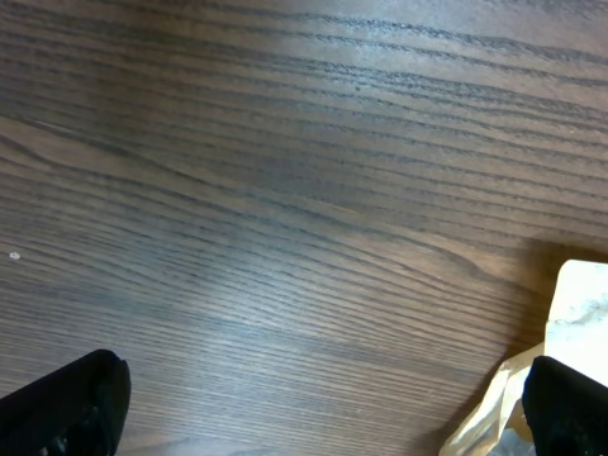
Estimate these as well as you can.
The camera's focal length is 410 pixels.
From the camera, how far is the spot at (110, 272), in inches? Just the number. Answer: 7.5
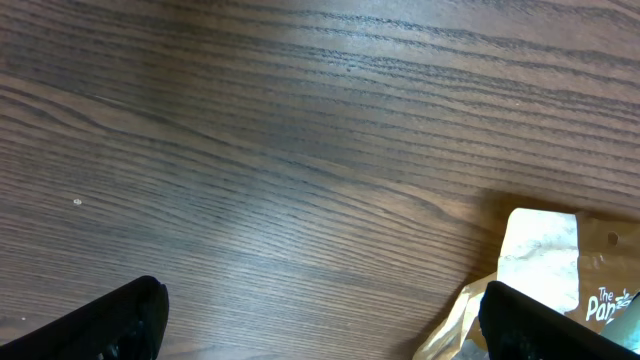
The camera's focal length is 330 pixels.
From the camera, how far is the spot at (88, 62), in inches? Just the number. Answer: 5.8
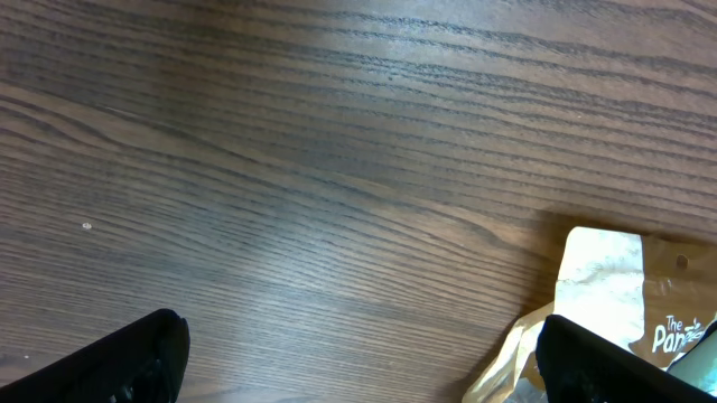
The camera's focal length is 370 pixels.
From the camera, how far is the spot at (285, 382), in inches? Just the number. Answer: 9.5
